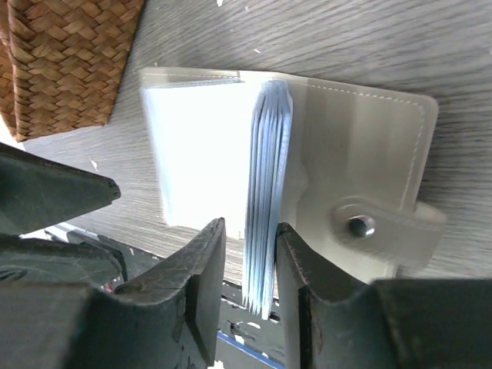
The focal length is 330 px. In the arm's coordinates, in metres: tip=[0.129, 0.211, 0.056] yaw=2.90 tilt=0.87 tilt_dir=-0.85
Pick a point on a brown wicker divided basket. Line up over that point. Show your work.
Brown wicker divided basket: pixel (48, 46)
Going straight down, the gripper lands at: (291, 206)
Gap right in the picture ≈ -0.157 m
Gap up in the picture ≈ 0.075 m
Picture right, in the arm's axes = (cos(yaw), sin(yaw)) = (cos(2.90), sin(2.90)) = (-0.971, 0.239)
Picture up, in the arm's axes = (-sin(yaw), cos(yaw)) = (-0.239, -0.971)
Move = gap right · picture right + gap up · picture up = -0.157 · (-0.971, 0.239) + 0.075 · (-0.239, -0.971) = (0.135, -0.110) m
New position = tip + move = (0.129, 0.211) + (0.135, -0.110) = (0.264, 0.101) m
Length of the move = √(0.135² + (-0.110)²) = 0.174 m
Lined up already (within 0.02 m)? 0.174 ≥ 0.02, so no
